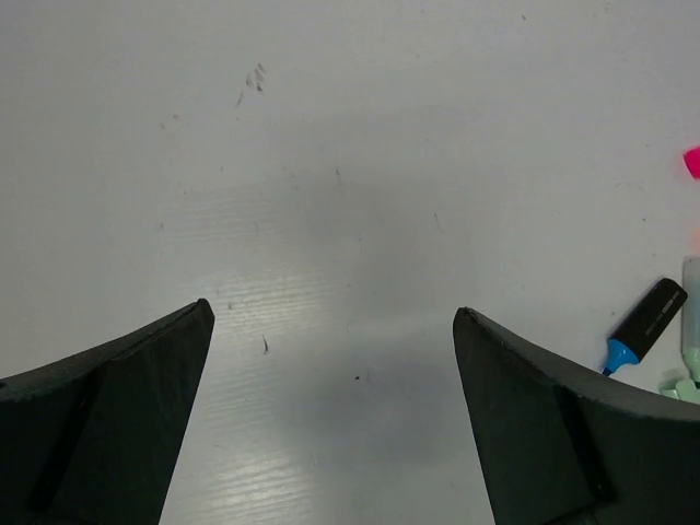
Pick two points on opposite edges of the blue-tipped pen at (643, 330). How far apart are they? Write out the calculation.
Physical size ≈ 2.9 cm
Endpoints: (626, 316), (655, 341)
Size in the image = √((655 − 626)² + (341 − 316)²) = 38 px
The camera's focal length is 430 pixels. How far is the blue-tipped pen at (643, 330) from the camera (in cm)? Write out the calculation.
Distance = focal length × physical size ÷ size in the image = 430 × 2.9 ÷ 38 = 32.8 cm
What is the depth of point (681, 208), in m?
0.36
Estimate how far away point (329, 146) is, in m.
0.35
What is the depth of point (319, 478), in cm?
30.8
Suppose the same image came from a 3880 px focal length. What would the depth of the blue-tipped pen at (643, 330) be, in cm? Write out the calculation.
Distance = focal length × physical size ÷ size in the image = 3880 × 2.9 ÷ 38 = 296.1 cm
